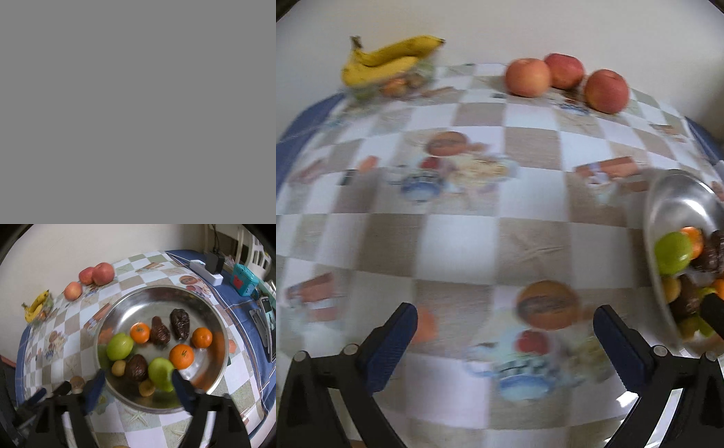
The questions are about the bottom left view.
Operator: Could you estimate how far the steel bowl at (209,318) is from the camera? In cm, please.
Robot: It's 16.0 centimeters away.
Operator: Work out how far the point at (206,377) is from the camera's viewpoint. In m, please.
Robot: Estimated at 0.134 meters.
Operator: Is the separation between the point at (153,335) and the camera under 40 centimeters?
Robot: yes
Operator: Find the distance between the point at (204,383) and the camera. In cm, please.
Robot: Depth: 12.7 centimeters.
